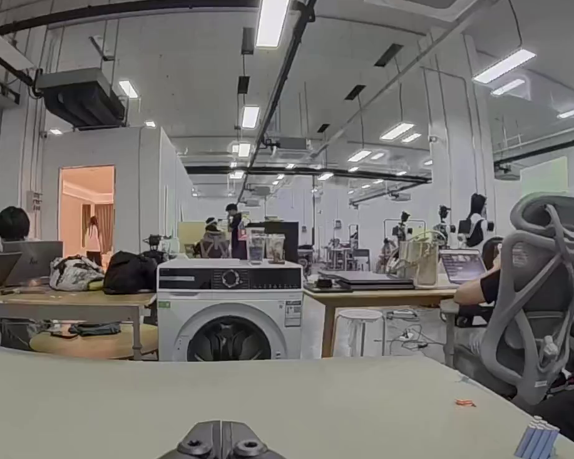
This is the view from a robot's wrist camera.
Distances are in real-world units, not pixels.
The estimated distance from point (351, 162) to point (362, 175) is 0.6 m.
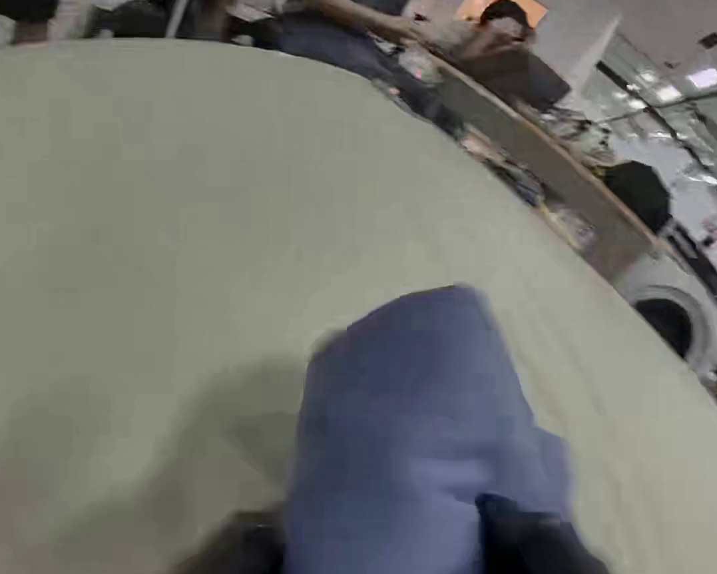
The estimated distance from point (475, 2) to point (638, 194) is 5.5 m.
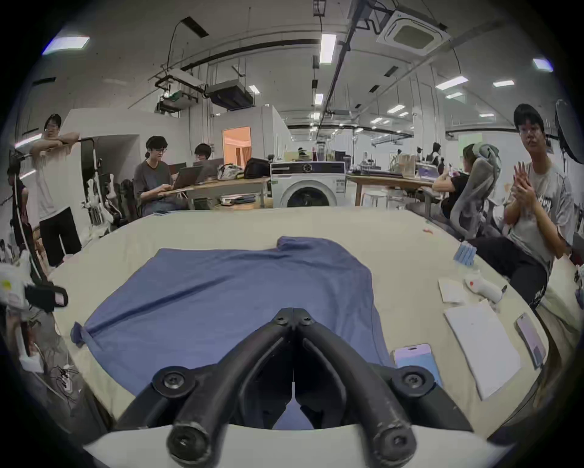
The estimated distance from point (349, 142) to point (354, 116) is 1.5 m.
